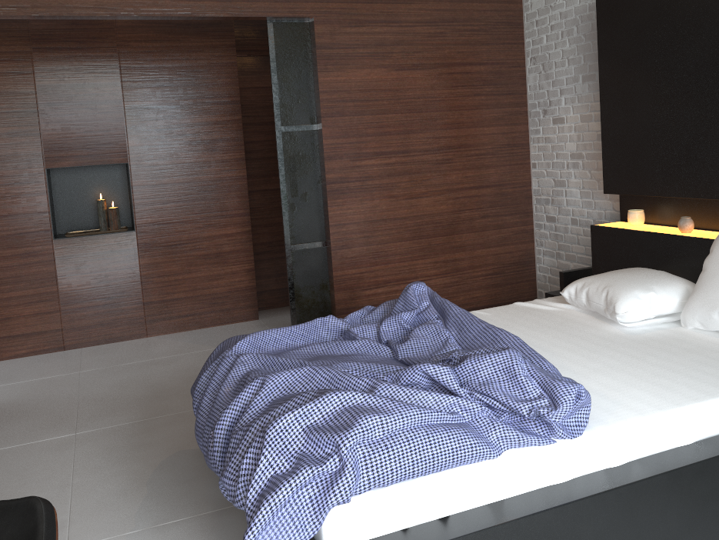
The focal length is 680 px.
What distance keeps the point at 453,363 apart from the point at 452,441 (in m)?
0.38

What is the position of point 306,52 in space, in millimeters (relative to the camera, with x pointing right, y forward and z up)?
(-330, 4113, 1345)

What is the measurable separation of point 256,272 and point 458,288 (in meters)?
1.85

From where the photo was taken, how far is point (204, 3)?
12.3 feet

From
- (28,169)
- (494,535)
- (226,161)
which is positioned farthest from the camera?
(226,161)

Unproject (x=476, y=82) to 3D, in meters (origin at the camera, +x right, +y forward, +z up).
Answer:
(0.79, 4.46, 1.25)

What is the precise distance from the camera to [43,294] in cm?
484

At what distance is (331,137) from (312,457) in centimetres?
273

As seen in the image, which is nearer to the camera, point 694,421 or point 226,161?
point 694,421

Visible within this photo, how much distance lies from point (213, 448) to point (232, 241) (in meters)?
3.35

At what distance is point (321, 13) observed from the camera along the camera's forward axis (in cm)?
401

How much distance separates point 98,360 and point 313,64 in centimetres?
243

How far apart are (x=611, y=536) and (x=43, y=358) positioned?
4081 mm

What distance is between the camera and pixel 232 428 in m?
2.07

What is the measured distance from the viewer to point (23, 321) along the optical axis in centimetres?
482

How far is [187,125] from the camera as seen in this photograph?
5008 millimetres

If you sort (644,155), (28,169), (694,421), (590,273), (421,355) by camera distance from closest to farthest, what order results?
1. (694,421)
2. (421,355)
3. (644,155)
4. (590,273)
5. (28,169)

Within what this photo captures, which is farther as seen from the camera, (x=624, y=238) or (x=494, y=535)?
(x=624, y=238)

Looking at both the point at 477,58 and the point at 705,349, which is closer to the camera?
the point at 705,349

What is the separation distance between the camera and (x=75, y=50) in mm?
4663

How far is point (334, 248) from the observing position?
426cm

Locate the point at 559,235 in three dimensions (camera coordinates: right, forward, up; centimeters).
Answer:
(134, 452, 23)

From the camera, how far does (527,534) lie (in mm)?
1788
